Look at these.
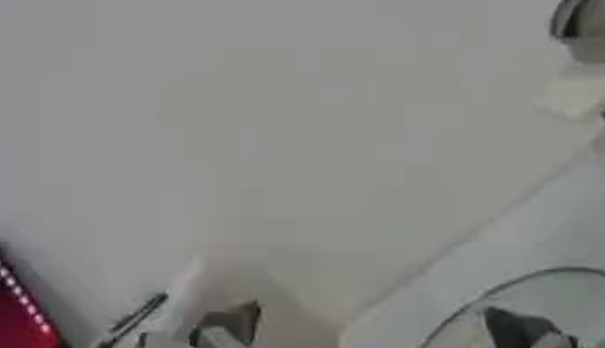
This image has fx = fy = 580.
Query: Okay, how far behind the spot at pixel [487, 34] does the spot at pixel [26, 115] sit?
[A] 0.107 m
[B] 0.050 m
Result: A
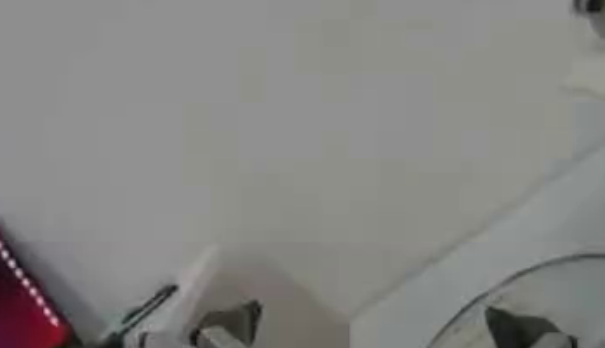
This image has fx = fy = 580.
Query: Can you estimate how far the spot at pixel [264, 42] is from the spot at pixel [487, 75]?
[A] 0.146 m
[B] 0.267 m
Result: B
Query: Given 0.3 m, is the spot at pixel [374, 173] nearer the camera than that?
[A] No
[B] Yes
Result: A
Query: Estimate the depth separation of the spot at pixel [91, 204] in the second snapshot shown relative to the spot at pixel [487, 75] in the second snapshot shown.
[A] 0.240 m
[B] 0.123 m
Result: B
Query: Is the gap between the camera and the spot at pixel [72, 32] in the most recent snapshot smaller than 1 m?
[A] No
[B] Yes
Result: B
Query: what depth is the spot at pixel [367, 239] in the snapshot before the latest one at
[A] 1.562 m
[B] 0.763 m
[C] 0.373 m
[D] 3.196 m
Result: B
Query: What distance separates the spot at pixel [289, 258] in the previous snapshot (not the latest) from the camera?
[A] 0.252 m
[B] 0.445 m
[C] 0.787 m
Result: C
